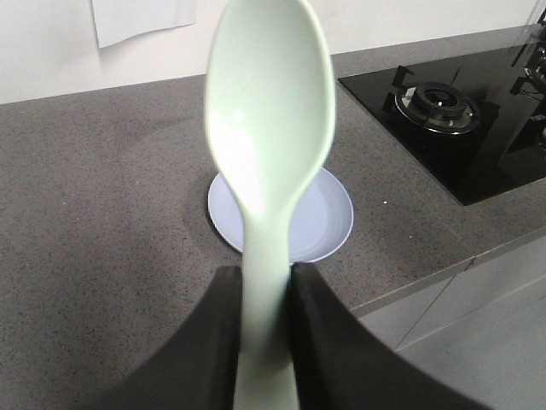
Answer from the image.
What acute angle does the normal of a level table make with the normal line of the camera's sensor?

42 degrees.

